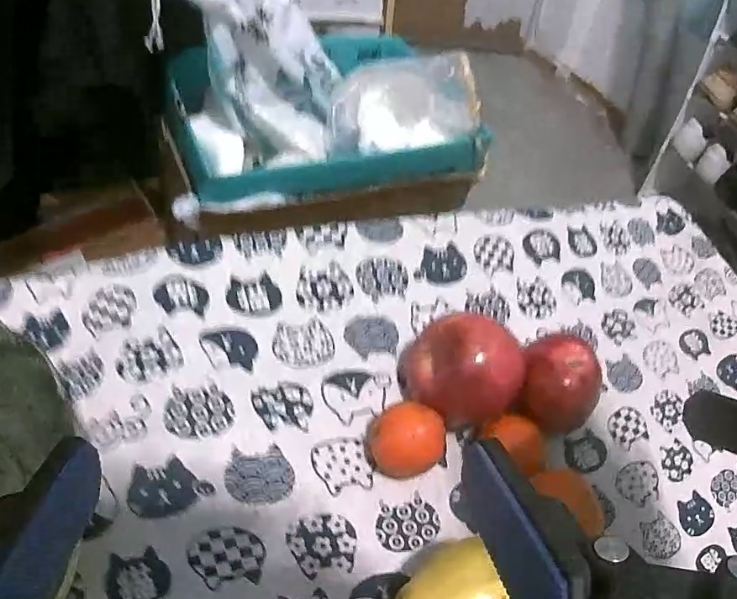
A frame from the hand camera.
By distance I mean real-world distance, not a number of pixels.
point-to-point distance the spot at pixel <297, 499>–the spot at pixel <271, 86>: 0.434 meters.
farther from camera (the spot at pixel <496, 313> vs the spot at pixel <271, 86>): The spot at pixel <271, 86>.
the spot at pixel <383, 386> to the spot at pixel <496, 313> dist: 0.121 meters.
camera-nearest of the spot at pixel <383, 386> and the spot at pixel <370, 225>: The spot at pixel <383, 386>.
